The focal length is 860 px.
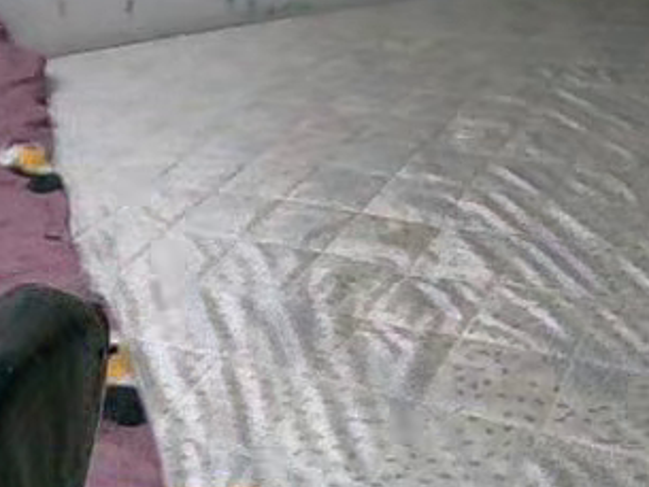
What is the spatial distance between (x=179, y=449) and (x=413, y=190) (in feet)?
1.39

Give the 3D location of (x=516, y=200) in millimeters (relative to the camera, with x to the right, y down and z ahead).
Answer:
(199, -43, 897)

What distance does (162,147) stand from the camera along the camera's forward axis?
3.596 feet

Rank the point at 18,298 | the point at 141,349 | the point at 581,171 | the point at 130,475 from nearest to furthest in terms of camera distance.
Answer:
the point at 18,298 < the point at 130,475 < the point at 141,349 < the point at 581,171

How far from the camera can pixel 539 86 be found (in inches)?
45.46

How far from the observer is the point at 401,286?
2.580 ft

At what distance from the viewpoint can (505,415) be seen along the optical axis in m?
0.64

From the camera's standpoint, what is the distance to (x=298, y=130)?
1101mm

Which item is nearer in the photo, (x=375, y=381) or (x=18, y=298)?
(x=18, y=298)

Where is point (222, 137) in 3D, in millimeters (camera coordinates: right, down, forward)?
(-132, -136, 1111)

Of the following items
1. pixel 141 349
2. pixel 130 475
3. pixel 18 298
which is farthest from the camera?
pixel 141 349

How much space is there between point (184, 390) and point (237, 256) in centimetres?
19.7

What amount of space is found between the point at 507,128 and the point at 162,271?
46.5 centimetres

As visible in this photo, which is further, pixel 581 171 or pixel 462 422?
pixel 581 171

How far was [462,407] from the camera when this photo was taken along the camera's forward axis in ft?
2.12

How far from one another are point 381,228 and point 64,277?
1.036ft

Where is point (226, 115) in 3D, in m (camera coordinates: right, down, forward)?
(-0.133, -0.171, 1.165)

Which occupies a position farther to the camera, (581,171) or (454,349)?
(581,171)

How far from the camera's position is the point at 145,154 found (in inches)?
42.87

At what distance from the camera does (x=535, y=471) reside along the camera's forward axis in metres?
0.59

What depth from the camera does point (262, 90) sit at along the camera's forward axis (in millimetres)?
1236

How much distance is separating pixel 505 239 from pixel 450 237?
5.4cm

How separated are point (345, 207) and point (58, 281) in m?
0.31
